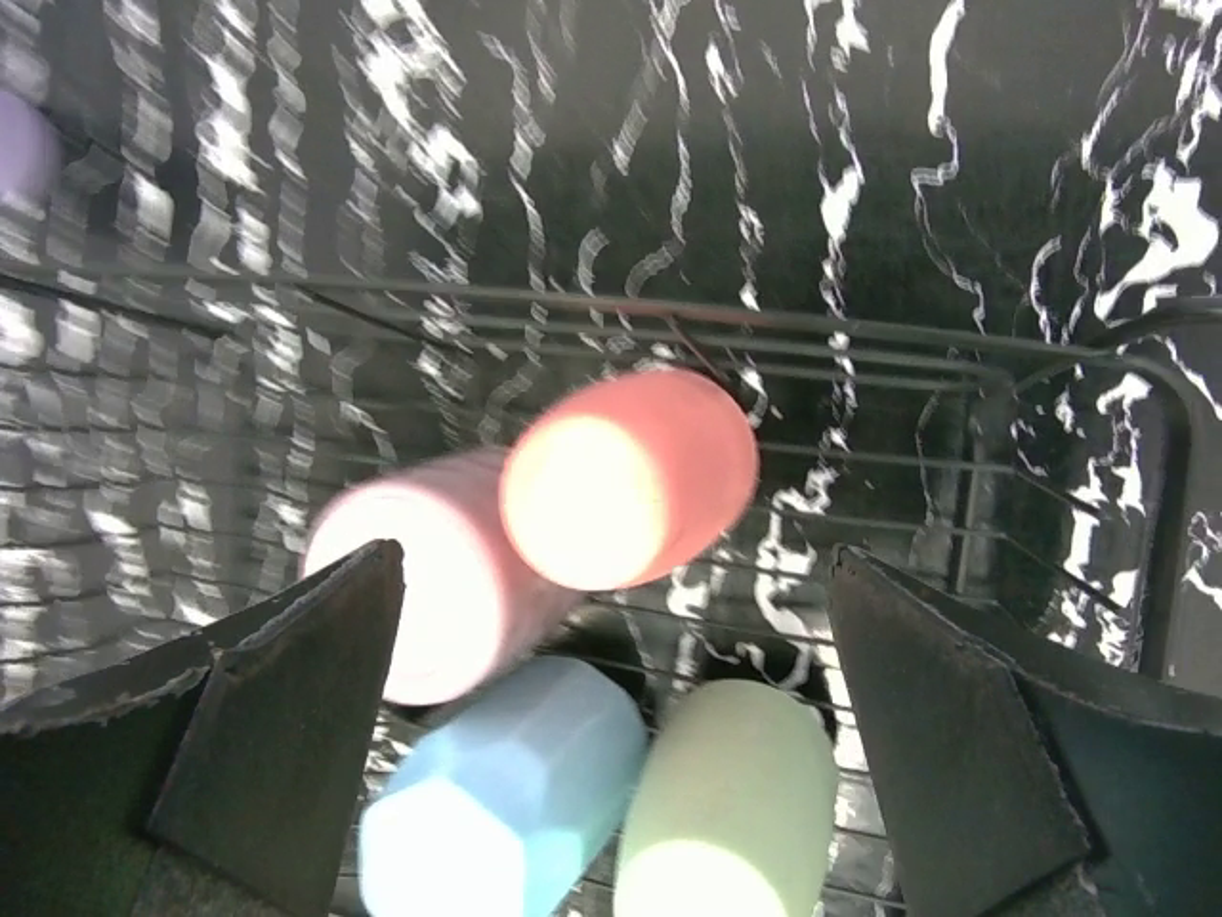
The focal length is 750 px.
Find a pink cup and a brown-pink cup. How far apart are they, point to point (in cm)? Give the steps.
Pink cup: pixel (478, 606), depth: about 25.2 cm
Brown-pink cup: pixel (638, 469), depth: about 20.9 cm
Offset in the image plane: about 7.0 cm
Depth offset = 25.2 - 20.9 = 4.3 cm
Distance = sqrt(offset in the image plane^2 + depth offset^2) = sqrt(7.0^2 + 4.3^2) = 8.2 cm
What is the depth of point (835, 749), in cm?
33.1
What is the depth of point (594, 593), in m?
0.356
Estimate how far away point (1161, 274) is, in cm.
28.4
